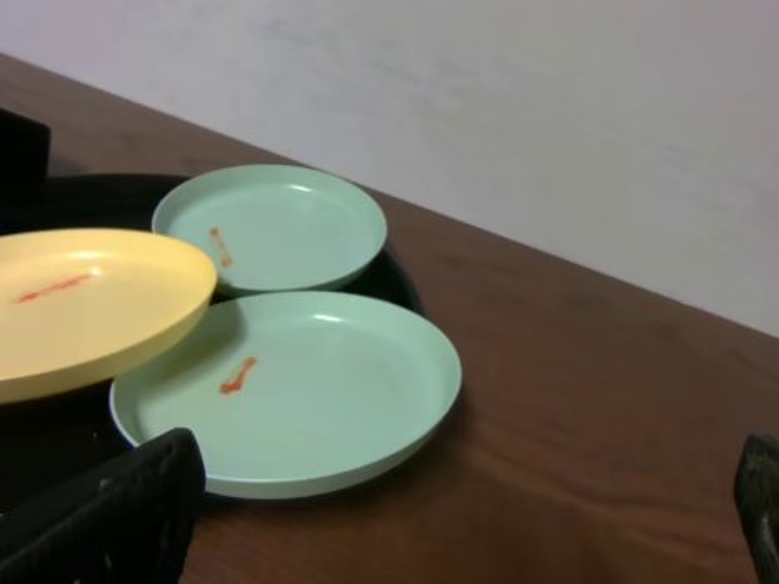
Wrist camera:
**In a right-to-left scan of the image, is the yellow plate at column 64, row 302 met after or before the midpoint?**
After.

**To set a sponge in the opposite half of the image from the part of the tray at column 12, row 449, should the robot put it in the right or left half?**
Right.

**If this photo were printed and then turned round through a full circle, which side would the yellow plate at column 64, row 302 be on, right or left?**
Left.

